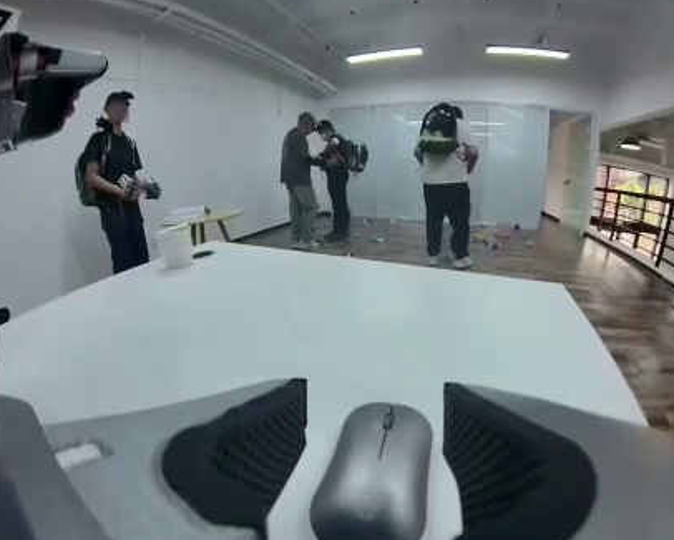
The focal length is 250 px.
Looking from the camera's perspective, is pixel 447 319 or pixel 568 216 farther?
pixel 568 216

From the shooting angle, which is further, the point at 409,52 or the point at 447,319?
the point at 409,52

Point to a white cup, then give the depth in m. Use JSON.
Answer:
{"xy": [176, 246], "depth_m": 0.493}

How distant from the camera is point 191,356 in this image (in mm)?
253

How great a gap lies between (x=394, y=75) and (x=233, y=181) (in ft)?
10.49

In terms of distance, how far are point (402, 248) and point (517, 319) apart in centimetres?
265.3

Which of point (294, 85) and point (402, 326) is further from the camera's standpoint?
point (294, 85)

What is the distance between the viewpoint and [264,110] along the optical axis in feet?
10.80

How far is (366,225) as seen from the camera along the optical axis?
4.12 metres

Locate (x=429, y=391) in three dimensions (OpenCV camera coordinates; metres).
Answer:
(0.076, 0.104, 0.192)

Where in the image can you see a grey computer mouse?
(372, 484)

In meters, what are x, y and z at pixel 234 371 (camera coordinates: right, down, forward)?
(-0.101, 0.098, 0.233)

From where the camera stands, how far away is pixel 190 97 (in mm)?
2315

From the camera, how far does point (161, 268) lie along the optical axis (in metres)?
0.52

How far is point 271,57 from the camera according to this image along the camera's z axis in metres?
2.62

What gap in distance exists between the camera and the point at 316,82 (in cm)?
351.5

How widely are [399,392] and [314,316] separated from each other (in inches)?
6.07

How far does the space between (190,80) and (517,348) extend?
11.499 feet

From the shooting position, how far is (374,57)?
111.23 inches
